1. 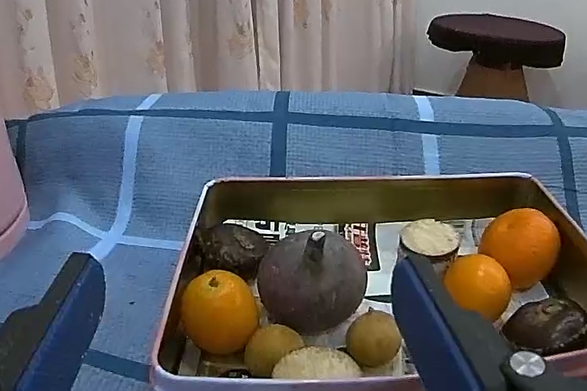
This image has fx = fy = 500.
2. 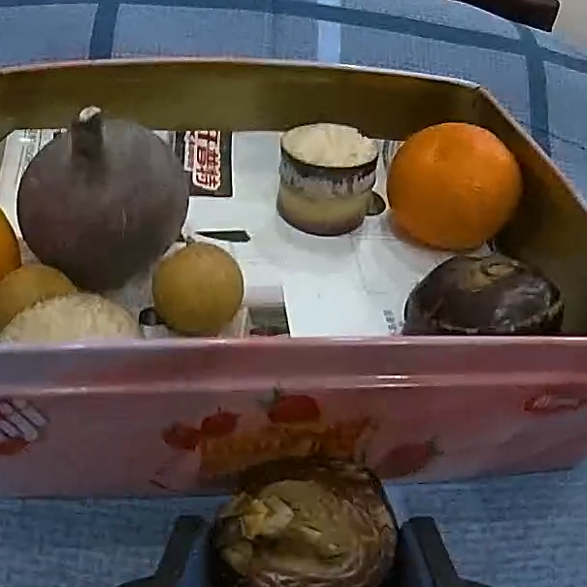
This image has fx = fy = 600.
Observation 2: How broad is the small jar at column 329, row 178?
3.2 centimetres.
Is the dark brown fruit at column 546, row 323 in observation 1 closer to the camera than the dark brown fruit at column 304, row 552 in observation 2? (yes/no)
No.
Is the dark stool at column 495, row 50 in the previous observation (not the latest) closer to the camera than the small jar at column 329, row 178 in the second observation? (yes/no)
No.
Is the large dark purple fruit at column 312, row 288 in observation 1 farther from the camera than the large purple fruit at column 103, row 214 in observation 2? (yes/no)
Yes.
